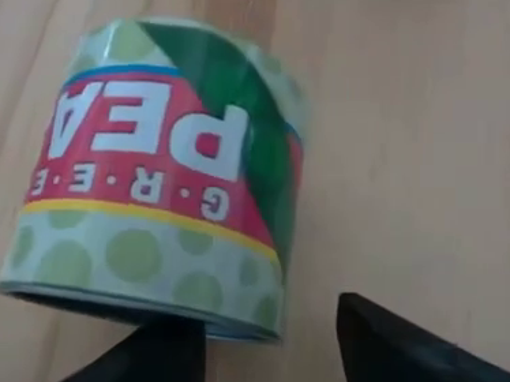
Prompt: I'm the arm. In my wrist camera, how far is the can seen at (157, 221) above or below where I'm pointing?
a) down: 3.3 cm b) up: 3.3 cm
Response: b

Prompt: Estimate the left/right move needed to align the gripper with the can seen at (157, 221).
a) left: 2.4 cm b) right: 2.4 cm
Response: a

